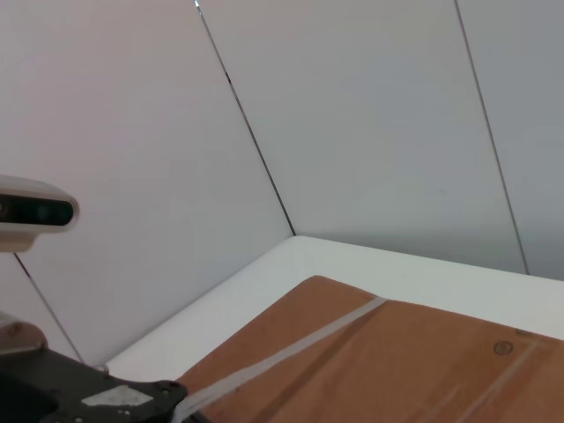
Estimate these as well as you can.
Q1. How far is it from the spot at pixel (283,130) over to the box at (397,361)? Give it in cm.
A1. Roughly 46.9 centimeters.

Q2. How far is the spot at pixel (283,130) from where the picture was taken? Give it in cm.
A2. Roughly 84.7 centimeters.

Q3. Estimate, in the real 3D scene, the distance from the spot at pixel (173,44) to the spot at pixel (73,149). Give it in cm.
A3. Roughly 20.7 centimeters.

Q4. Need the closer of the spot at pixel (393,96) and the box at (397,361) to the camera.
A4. The box at (397,361).

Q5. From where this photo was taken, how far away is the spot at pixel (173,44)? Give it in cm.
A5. Roughly 77.4 centimeters.

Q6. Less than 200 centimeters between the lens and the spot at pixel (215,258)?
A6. Yes.

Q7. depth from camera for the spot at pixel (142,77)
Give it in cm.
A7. Roughly 75.8 centimeters.

